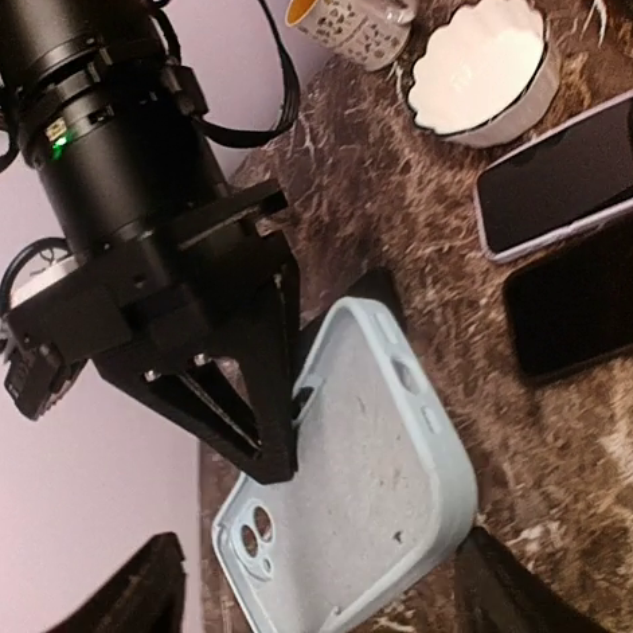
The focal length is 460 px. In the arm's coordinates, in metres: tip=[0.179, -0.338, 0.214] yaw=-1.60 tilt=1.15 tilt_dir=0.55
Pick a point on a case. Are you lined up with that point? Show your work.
Case: at (378, 504)
Spot straight below the gripper: (411, 546)
Offset right in the picture: about -0.012 m
Offset up in the picture: about 0.013 m
Picture right, in the arm's axes = (cos(yaw), sin(yaw)) = (cos(-1.60), sin(-1.60)) = (-0.029, -1.000)
Picture up, in the arm's axes = (-sin(yaw), cos(yaw)) = (1.000, -0.029)
Move = offset right * picture right + offset up * picture up = -0.012 * (-0.029, -1.000) + 0.013 * (1.000, -0.029) = (0.013, 0.012) m
Target = tip + move = (0.179, -0.338) + (0.013, 0.012) = (0.192, -0.326) m
Distance to move = sqrt(0.013^2 + 0.012^2) = 0.018 m
Lined up (within 0.02 m)? 0.018 < 0.02, so yes
